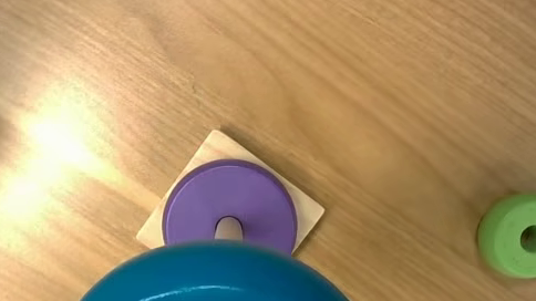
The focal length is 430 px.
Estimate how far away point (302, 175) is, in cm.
27.6
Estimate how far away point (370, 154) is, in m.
0.272
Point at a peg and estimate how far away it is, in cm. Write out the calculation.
Pixel: (229, 228)
Endpoints: (215, 227), (242, 229)
Size in the image = sqrt((242 - 215)**2 + (229 - 227)**2) = 27 px
Physical size ~ 1.4 cm
Depth = focal length * physical size / size in the image = 430 * 1.4 / 27 = 22.3 cm
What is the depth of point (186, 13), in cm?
26.2
